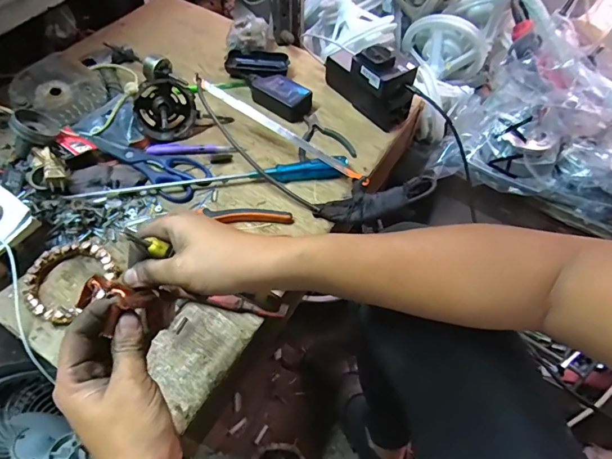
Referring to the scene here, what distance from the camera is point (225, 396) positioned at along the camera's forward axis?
0.750m

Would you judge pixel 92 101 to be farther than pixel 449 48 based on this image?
No

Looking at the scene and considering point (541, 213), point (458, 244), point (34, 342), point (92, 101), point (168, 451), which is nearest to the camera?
point (168, 451)

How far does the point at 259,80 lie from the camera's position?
685mm

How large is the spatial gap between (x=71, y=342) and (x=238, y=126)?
1.488ft

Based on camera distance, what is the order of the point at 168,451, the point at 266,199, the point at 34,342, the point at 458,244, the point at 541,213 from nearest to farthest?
the point at 168,451 → the point at 458,244 → the point at 34,342 → the point at 266,199 → the point at 541,213

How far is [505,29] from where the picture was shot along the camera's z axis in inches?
33.22

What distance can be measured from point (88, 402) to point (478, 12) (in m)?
0.916

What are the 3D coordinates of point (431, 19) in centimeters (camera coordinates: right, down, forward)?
(24.2, -40.3, 79.9)

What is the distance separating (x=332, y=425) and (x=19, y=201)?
1.947 feet

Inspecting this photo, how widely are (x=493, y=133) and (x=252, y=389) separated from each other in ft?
2.062

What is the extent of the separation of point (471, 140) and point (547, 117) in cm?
12.8

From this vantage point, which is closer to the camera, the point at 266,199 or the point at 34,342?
the point at 34,342

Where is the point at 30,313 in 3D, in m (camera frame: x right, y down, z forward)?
(-0.317, 0.096, 0.478)

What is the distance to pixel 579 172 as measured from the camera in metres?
0.746

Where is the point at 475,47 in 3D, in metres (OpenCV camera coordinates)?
(0.336, -0.362, 0.828)

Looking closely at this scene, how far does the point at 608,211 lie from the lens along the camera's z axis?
764 mm

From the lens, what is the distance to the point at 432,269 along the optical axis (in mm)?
307

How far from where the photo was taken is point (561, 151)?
0.766 meters

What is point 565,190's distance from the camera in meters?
0.774

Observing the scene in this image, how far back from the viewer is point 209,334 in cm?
48.2

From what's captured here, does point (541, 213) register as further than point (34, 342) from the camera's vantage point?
Yes

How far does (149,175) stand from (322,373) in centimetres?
46.3
